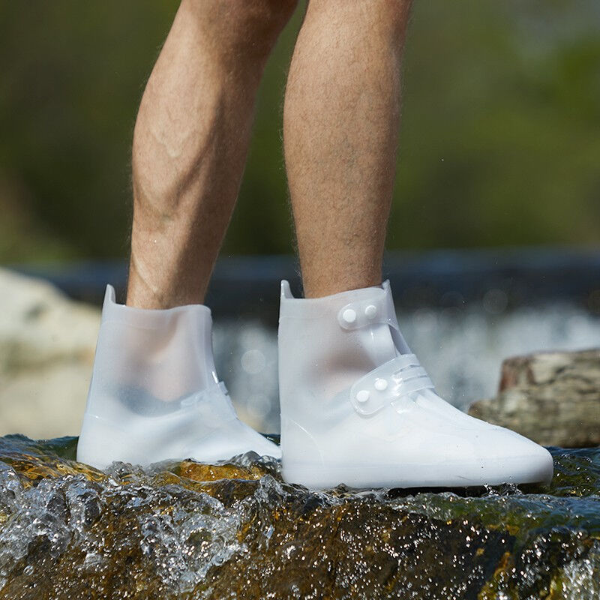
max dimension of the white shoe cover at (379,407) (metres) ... 0.33
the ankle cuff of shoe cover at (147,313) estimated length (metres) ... 0.13
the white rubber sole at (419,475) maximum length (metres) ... 0.29
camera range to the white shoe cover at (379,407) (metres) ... 1.60
